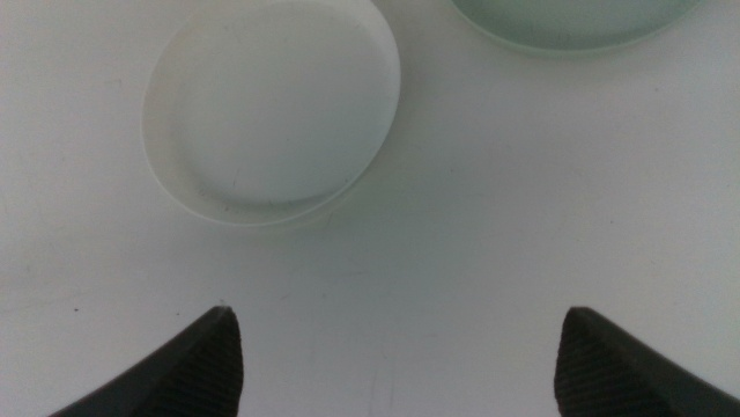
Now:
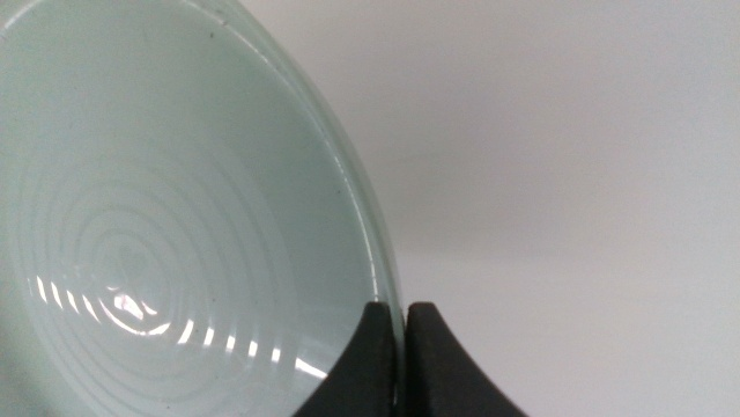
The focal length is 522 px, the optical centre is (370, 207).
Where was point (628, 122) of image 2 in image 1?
out of view
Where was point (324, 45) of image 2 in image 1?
out of view
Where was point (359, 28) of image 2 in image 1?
out of view
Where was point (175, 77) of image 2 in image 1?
out of view
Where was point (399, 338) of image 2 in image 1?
on the gripper
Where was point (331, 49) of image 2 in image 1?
out of view
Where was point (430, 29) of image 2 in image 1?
out of view
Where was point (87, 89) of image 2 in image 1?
out of view
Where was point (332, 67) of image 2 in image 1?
out of view
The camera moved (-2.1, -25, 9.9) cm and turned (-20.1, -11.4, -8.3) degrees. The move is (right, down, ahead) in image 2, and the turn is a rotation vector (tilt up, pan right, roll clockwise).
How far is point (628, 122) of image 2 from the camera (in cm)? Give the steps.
Match in image 1: out of view, so can't triangulate
Depth by eye: about 20.8 cm
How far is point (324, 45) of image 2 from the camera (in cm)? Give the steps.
Match in image 1: out of view, so can't triangulate
Depth by eye: about 25.4 cm
